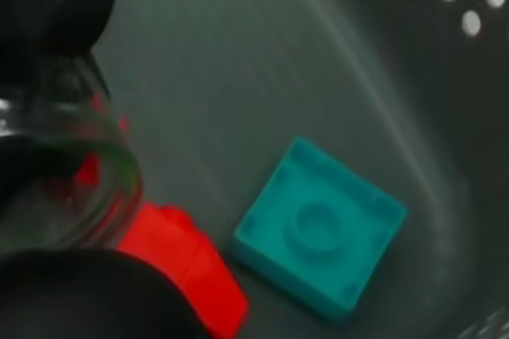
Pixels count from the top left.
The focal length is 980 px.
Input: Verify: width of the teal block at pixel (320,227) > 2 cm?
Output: yes
